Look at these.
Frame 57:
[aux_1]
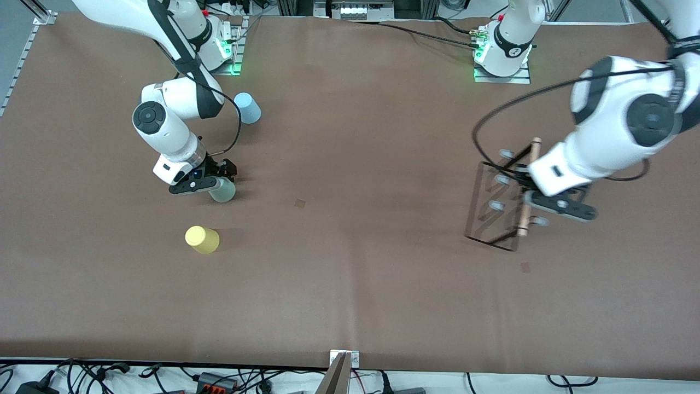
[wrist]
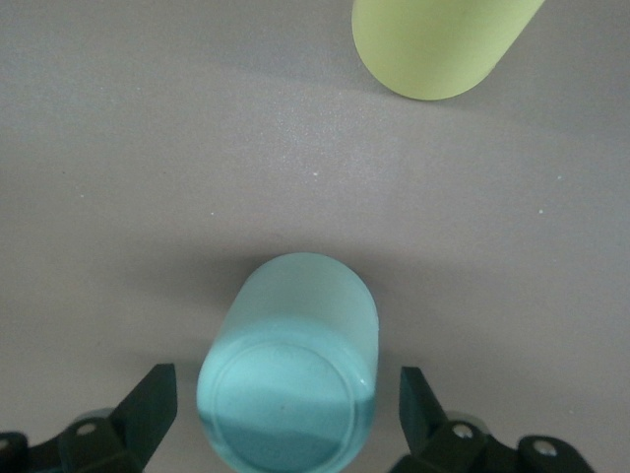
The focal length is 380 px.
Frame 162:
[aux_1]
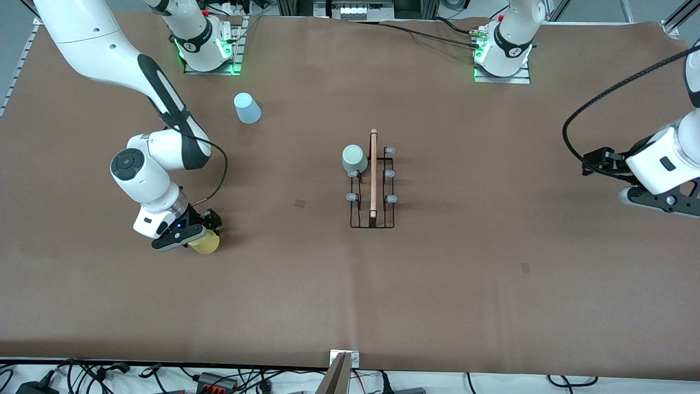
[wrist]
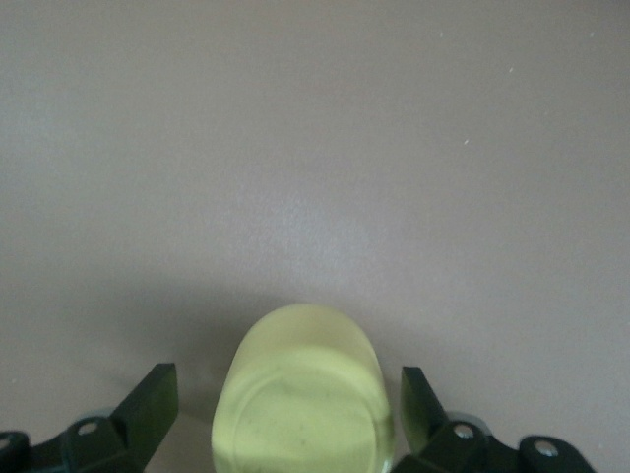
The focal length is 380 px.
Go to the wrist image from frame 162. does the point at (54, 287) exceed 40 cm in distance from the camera No
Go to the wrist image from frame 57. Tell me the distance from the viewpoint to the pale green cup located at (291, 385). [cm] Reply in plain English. Depth: 10.8 cm.
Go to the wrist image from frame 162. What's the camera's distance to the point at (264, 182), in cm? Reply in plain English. Maybe 20.7 cm.
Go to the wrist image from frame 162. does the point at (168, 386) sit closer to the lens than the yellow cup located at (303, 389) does No
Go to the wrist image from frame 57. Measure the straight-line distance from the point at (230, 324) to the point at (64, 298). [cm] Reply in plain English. Around 13.6 cm.
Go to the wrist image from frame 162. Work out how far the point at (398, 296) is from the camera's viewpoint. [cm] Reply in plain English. Around 20.1 cm.
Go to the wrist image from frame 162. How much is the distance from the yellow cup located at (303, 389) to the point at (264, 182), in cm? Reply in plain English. Straight line: 12.2 cm.
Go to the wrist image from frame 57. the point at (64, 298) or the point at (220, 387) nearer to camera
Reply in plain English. The nearer one is the point at (220, 387).
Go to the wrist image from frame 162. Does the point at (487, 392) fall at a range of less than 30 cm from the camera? Yes
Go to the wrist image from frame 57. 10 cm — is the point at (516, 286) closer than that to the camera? No
